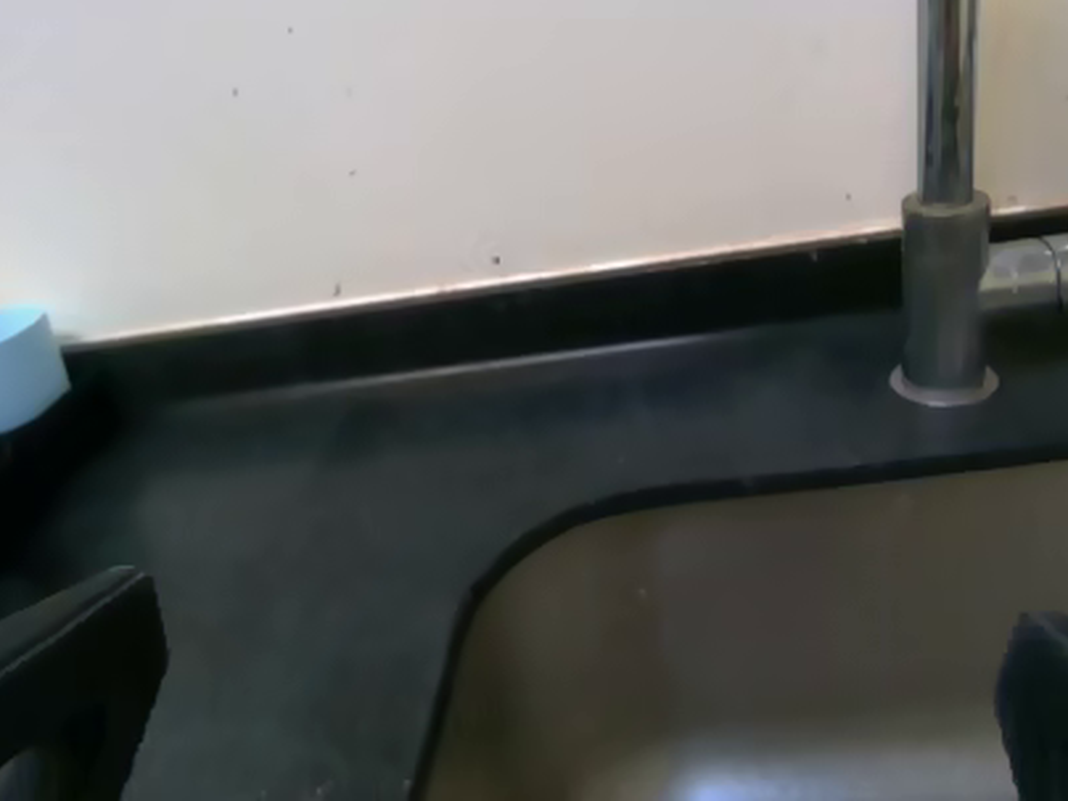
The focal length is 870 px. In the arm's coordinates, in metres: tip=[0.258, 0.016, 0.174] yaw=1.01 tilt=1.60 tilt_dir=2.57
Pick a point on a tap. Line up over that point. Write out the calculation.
Tap: at (947, 114)
Going straight down, the gripper lands: below the picture
Offset right in the picture ≈ 0.140 m
Offset up in the picture ≈ 0.284 m
Picture right, in the arm's axes = (cos(yaw), sin(yaw)) = (cos(1.01), sin(1.01)) = (0.532, 0.847)
Picture up, in the arm's axes = (-sin(yaw), cos(yaw)) = (-0.847, 0.532)
Move = offset right · picture right + offset up · picture up = 0.140 · (0.532, 0.847) + 0.284 · (-0.847, 0.532) = (-0.166, 0.270) m
New position = tip + move = (0.258, 0.016) + (-0.166, 0.270) = (0.092, 0.286) m
Distance to move = √((-0.166)² + 0.270²) = 0.317 m
Lined up before moving (within 0.02 m)? 0.317 ≥ 0.02, so no
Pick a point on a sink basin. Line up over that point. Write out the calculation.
Sink basin: at (849, 617)
Going straight down, the gripper lands: below the picture
Offset right in the picture ≈ 0.070 m
Offset up in the picture ≈ 0.219 m
Picture right, in the arm's axes = (cos(yaw), sin(yaw)) = (cos(1.01), sin(1.01)) = (0.532, 0.847)
Picture up, in the arm's axes = (-sin(yaw), cos(yaw)) = (-0.847, 0.532)
Move = offset right · picture right + offset up · picture up = 0.070 · (0.532, 0.847) + 0.219 · (-0.847, 0.532) = (-0.148, 0.176) m
New position = tip + move = (0.258, 0.016) + (-0.148, 0.176) = (0.110, 0.192) m
Distance to move = √((-0.148)² + 0.176²) = 0.230 m
Lined up before moving (within 0.02 m)? 0.230 ≥ 0.02, so no
